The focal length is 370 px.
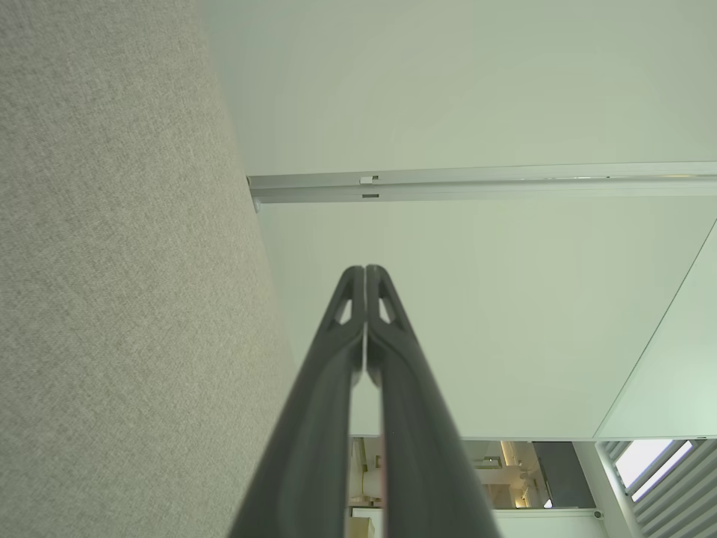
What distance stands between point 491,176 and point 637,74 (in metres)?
0.268

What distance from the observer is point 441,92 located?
0.608 metres

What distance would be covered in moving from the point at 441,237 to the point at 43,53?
706 millimetres

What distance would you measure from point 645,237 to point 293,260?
739 mm

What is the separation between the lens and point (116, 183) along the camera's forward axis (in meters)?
0.193

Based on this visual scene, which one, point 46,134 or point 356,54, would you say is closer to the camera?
point 46,134

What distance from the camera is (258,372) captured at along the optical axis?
0.403 m

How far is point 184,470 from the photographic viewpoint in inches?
10.13

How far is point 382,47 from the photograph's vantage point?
571 mm

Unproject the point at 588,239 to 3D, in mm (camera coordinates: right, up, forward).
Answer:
(467, 60, 735)

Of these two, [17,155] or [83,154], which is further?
[83,154]

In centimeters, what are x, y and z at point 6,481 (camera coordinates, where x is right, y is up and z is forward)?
(-14.2, -8.6, 13.8)

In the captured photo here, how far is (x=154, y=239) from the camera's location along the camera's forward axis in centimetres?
22.6

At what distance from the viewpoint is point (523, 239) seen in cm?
75.3

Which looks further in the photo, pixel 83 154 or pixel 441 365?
pixel 441 365

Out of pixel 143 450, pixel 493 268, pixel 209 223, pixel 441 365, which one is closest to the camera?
pixel 143 450

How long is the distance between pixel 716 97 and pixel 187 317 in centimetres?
83.4

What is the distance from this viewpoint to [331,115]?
64.3 cm

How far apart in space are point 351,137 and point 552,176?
0.377 metres

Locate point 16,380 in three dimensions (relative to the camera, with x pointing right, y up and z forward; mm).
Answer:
(-139, -46, 142)

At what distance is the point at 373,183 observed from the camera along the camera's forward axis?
0.721 metres

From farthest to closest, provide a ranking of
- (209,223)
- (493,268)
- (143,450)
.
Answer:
(493,268), (209,223), (143,450)

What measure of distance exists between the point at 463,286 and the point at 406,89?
1.480ft
